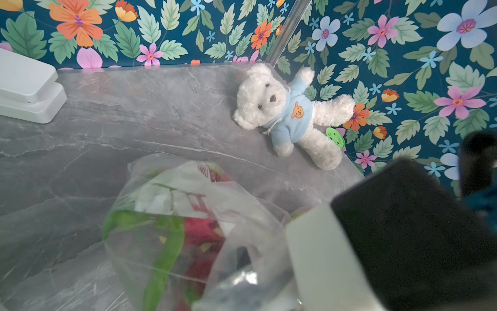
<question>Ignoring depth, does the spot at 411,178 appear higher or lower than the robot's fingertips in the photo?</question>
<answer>The spot at 411,178 is higher in the photo.</answer>
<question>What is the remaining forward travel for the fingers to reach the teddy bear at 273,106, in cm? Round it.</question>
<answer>Approx. 33 cm.</answer>
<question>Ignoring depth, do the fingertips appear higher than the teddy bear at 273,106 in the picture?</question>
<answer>No.</answer>
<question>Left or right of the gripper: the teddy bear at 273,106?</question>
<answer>Right, as far as I can tell.</answer>
